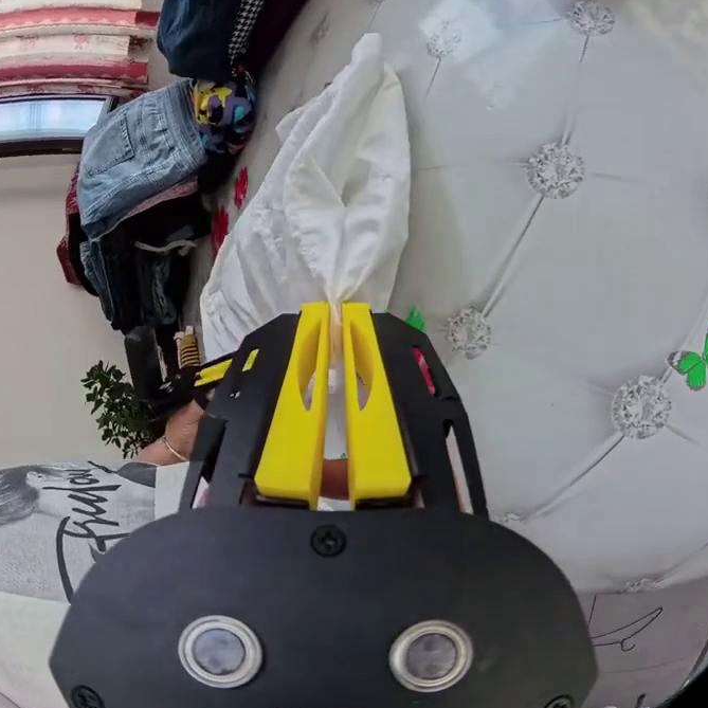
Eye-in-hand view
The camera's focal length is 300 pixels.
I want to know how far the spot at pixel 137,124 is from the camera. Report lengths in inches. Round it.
16

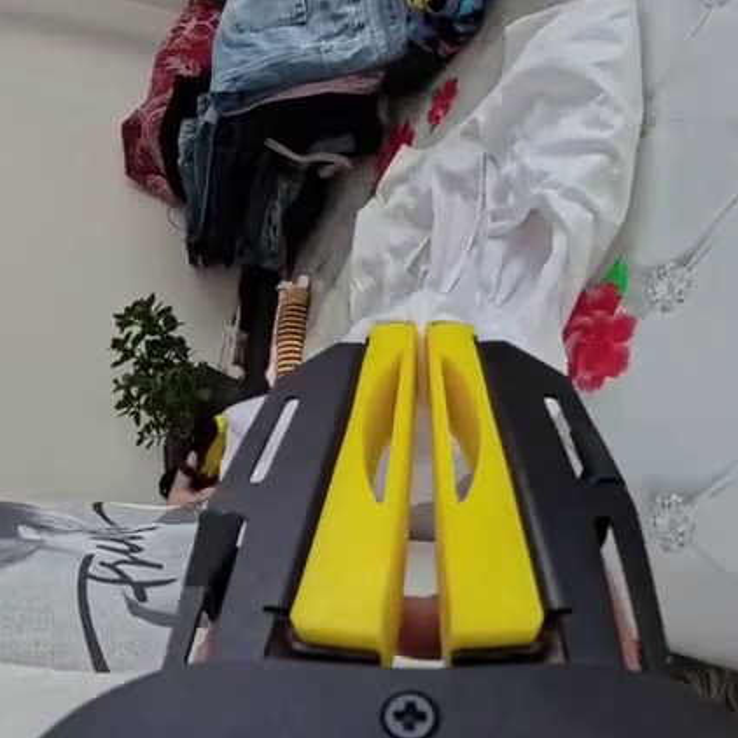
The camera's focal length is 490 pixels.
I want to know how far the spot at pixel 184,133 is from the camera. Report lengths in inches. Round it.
39

